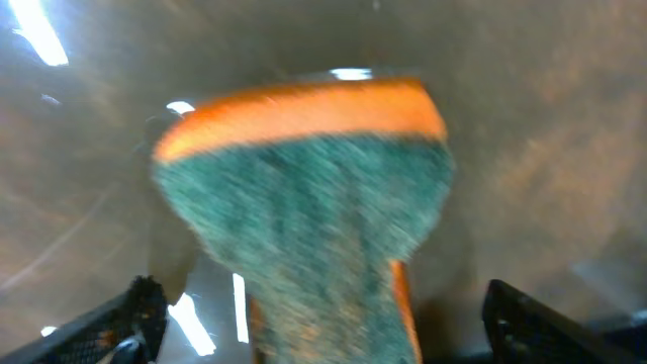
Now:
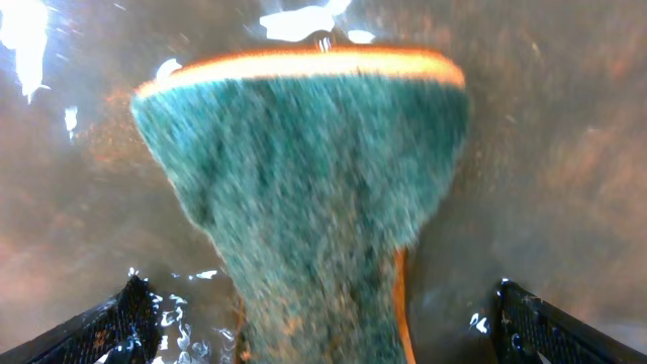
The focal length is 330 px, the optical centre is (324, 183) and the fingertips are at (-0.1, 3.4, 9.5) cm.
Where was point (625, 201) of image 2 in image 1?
[560, 204]
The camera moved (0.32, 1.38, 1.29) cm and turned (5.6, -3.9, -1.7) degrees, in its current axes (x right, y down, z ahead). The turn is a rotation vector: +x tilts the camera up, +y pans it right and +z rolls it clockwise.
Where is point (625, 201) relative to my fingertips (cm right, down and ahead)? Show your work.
Match in image 1: (560, 204)
Lens distortion: small
Without the rotation = (560, 204) rotated by (-5.6, 3.9, 1.7) degrees = (598, 247)
Parallax in y = 247 - 201 = 46 px
Pixels from centre = 247 - 183 = 64 px
Depth = (focal length * move down - pixels from centre * move ahead) / parallax = (330 * 1.38 - 64 * 1.29) / 46 = (455.4 - 82.56) / 46 = 372.84 / 46 = 8.1 cm
Right of the camera = (x - centre x) * depth / focal length = (625 - 324) * 8.1 / 330 = 7.4 cm
Down from the camera = (y - centre y) * depth / focal length = (201 - 183) * 8.1 / 330 = 0.4 cm
Offset = (right, down, depth) - fingertips = (7.4, 0.4, 8.1) - (-0.1, 3.4, 9.5) = (7.5, -3.0, -1.4) cm
Would closing now pinch that exact spot? no
